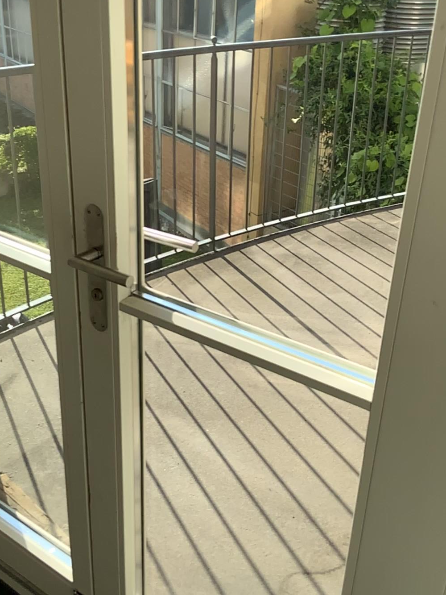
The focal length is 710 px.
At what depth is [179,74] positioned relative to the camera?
8.06 ft

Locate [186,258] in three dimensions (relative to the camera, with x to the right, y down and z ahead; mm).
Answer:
(-147, -157, 2854)

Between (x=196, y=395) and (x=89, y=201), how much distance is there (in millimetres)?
1514

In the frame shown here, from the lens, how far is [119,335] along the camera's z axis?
49.5 inches

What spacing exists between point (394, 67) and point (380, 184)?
2.05ft

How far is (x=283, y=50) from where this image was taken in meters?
2.99

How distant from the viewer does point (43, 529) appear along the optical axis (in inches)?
78.3

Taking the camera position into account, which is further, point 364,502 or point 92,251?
point 92,251

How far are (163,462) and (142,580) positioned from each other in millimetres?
459

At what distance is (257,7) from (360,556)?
2.23 meters

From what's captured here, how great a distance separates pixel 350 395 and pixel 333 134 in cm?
277

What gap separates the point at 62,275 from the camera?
4.03 feet

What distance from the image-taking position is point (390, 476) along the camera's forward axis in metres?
0.99

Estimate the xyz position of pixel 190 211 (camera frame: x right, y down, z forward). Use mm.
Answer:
(-129, -335, 2765)

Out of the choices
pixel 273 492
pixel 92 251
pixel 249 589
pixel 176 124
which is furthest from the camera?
pixel 176 124

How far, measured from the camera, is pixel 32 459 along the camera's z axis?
2.35m

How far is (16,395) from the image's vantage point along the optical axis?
2188mm

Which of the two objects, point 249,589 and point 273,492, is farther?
point 273,492

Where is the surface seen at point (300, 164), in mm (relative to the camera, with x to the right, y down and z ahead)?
(366, -630, 3389)

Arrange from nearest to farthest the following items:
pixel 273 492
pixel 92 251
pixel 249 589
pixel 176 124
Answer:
pixel 92 251 < pixel 249 589 < pixel 273 492 < pixel 176 124

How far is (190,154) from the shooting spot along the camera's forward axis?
264cm

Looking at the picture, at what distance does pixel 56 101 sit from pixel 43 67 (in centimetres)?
5
